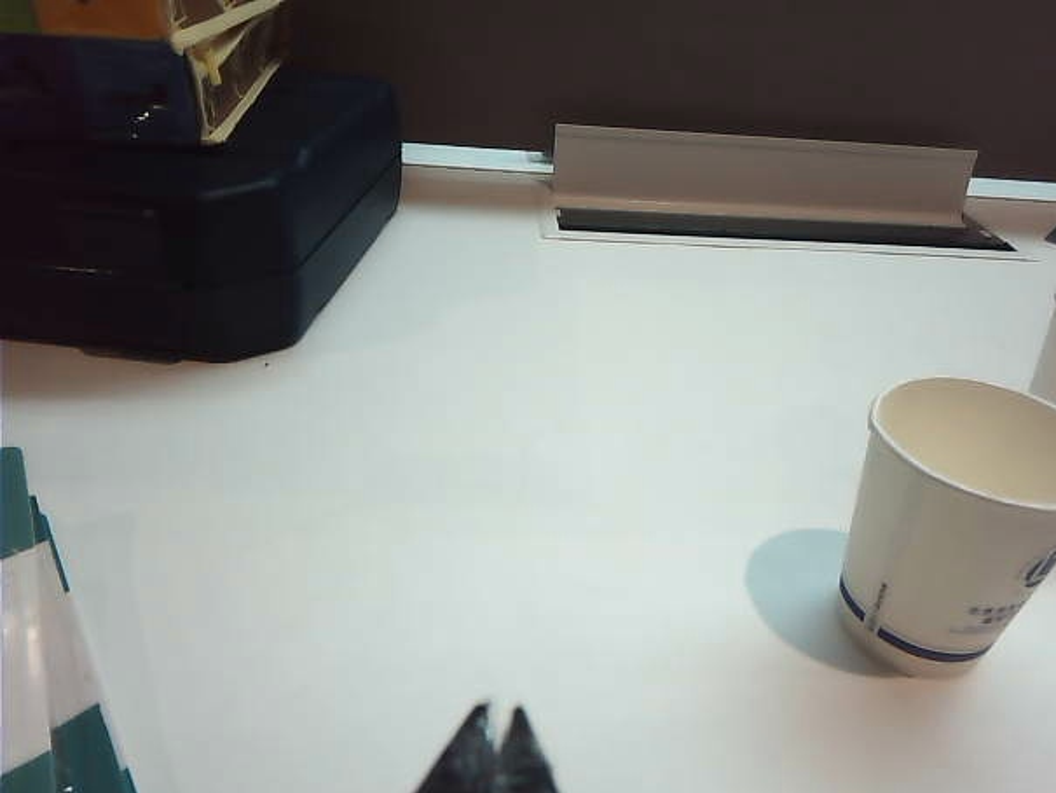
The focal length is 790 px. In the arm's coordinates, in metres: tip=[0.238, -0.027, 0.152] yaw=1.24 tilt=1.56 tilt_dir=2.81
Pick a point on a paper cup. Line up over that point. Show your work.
Paper cup: pixel (932, 577)
Going straight down, the gripper lands: below the image
Offset right in the image ≈ 0.124 m
Offset up in the image ≈ 0.128 m
Image right, in the arm's axes = (cos(yaw), sin(yaw)) = (cos(1.24), sin(1.24)) = (0.325, 0.946)
Image up, in the arm's axes = (-sin(yaw), cos(yaw)) = (-0.946, 0.325)
Move = offset right * image right + offset up * image up = 0.124 * (0.325, 0.946) + 0.128 * (-0.946, 0.325) = (-0.081, 0.159) m
Goal = tip + move = (0.238, -0.027) + (-0.081, 0.159) = (0.157, 0.132) m
Distance to move = sqrt((-0.081)^2 + 0.159^2) = 0.178 m
Lined up before moving (within 0.02 m)? 0.178 >= 0.02, so no
